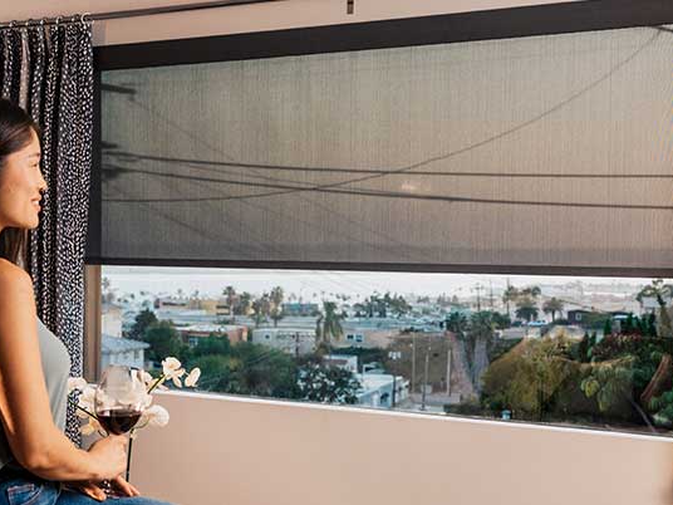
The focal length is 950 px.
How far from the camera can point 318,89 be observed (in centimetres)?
339

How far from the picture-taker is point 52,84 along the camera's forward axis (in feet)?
12.2

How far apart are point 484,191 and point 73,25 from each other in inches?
68.7

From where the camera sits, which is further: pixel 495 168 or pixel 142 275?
pixel 142 275

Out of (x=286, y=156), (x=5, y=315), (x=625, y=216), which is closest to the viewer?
(x=5, y=315)

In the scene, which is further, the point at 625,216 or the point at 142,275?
the point at 142,275

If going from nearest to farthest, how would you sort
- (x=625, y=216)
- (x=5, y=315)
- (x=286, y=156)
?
(x=5, y=315), (x=625, y=216), (x=286, y=156)

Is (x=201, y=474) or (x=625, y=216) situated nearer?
(x=625, y=216)

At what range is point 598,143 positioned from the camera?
9.73ft

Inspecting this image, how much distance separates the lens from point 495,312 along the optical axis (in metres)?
3.22

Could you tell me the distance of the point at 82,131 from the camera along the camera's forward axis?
3.68 m

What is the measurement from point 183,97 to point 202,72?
0.13 metres

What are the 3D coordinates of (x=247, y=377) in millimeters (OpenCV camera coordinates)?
(-340, 480, 3651)

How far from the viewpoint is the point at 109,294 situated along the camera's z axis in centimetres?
390

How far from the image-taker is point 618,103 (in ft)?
9.66

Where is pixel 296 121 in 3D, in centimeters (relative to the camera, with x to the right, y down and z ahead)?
(-14, -47, 343)

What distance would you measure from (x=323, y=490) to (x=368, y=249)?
87cm

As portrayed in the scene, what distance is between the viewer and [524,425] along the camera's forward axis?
10.1 feet

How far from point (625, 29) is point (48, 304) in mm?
2346

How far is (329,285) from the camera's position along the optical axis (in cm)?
352

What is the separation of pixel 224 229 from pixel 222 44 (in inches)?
26.9

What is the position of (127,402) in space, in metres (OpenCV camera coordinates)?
(-0.44, 0.32, 2.00)

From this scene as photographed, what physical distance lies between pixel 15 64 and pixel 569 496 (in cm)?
265
